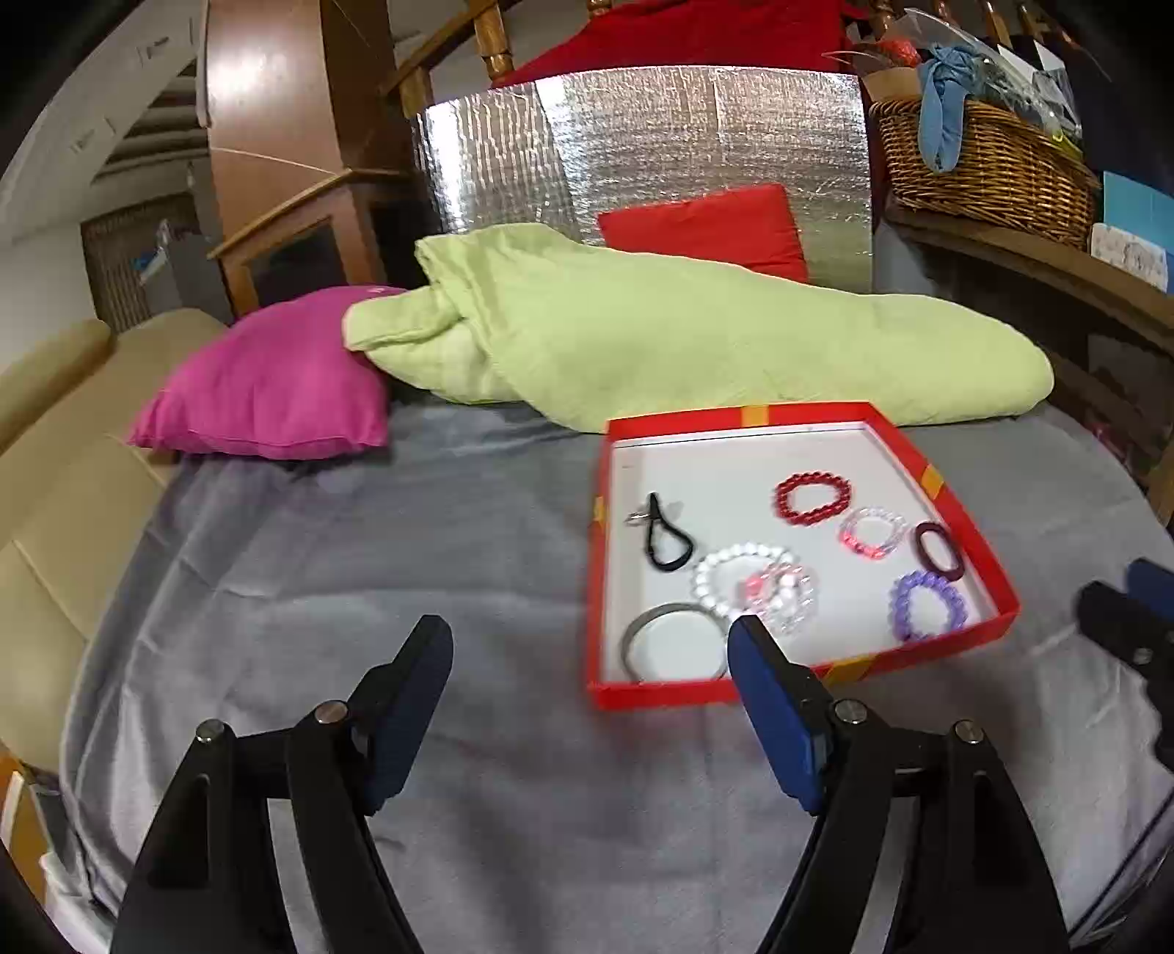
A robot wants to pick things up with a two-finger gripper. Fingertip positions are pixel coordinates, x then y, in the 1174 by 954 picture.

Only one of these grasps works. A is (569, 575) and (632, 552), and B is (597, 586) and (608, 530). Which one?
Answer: A

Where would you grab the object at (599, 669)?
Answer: [[579, 561], [625, 548]]

